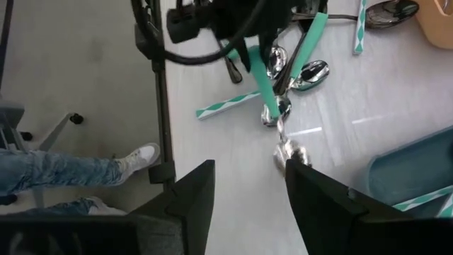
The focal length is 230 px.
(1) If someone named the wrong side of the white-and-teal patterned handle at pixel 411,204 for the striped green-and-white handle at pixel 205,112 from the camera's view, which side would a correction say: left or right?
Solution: Left
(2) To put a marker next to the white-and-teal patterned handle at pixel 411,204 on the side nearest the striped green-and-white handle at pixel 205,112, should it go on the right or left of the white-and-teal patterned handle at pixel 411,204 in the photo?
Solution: Left
